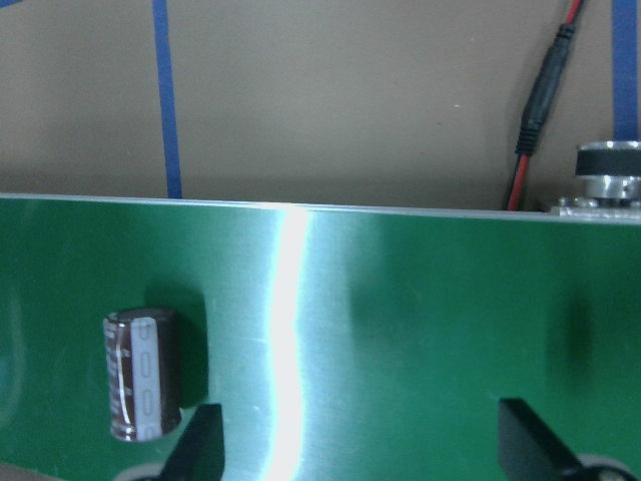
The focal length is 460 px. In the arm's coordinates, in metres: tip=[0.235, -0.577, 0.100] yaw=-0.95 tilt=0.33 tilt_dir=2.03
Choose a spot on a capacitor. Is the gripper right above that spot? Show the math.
Capacitor: at (141, 336)
Where the gripper would land: (375, 383)
Offset right in the picture ≈ -0.098 m
Offset up in the picture ≈ 0.018 m
Picture right, in the arm's axes = (cos(yaw), sin(yaw)) = (cos(-0.95), sin(-0.95)) = (0.582, -0.813)
Picture up, in the arm's axes = (-sin(yaw), cos(yaw)) = (0.813, 0.582)
Move = offset right × picture right + offset up × picture up = -0.098 × (0.582, -0.813) + 0.018 × (0.813, 0.582) = (-0.042, 0.090) m
New position = tip + move = (0.235, -0.577) + (-0.042, 0.090) = (0.193, -0.487) m
Distance to move = √((-0.042)² + 0.090²) = 0.099 m
Lined up (within 0.02 m)? 0.099 ≥ 0.02, so no
